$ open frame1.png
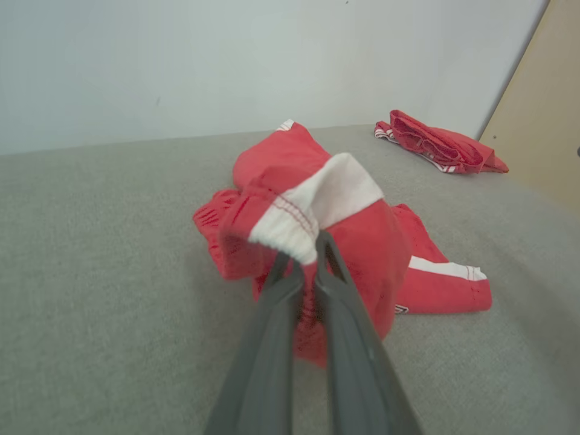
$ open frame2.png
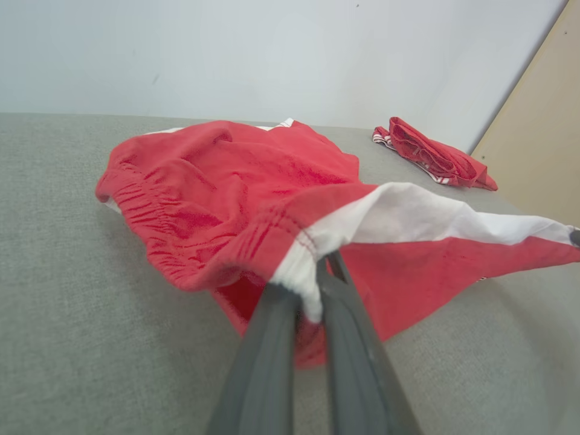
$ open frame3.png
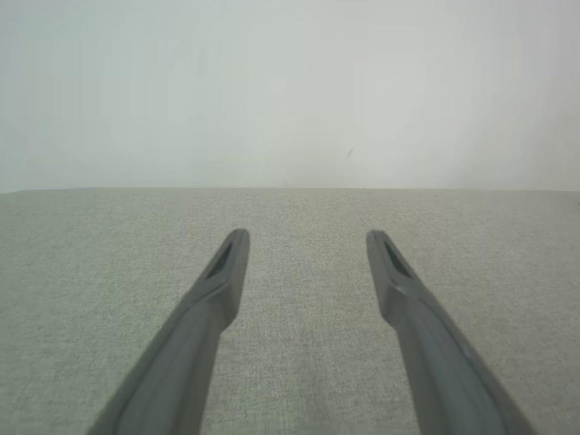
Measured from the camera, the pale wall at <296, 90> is 488 mm away.
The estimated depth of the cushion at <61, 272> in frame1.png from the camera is 178 mm.
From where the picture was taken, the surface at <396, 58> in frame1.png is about 724 mm away.
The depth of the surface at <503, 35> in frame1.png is 914 mm.
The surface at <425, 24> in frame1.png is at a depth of 713 mm.
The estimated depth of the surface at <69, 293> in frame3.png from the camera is 210 mm.
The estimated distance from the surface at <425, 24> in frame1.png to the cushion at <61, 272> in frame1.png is 893 mm.
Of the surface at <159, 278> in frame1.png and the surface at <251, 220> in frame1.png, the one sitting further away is the surface at <159, 278> in frame1.png.
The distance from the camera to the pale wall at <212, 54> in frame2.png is 495 mm.
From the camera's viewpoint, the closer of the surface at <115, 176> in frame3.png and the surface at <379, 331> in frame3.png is the surface at <379, 331> in frame3.png.
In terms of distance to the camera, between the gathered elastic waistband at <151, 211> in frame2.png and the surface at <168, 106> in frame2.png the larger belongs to the surface at <168, 106> in frame2.png.
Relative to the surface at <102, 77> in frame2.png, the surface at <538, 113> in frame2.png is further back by 565 mm.
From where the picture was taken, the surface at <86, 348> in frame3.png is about 175 mm away.
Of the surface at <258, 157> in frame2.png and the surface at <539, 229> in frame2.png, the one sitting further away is the surface at <258, 157> in frame2.png.
